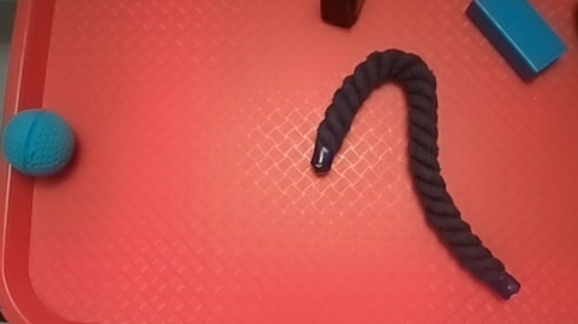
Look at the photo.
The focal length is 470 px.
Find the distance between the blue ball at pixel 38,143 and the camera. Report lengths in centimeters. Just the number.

26.9

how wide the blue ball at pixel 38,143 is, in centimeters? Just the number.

4.1

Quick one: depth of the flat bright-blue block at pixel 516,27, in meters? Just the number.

0.281

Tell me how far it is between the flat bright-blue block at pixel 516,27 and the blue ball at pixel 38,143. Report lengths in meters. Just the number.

0.301

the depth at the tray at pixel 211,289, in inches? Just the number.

11.2

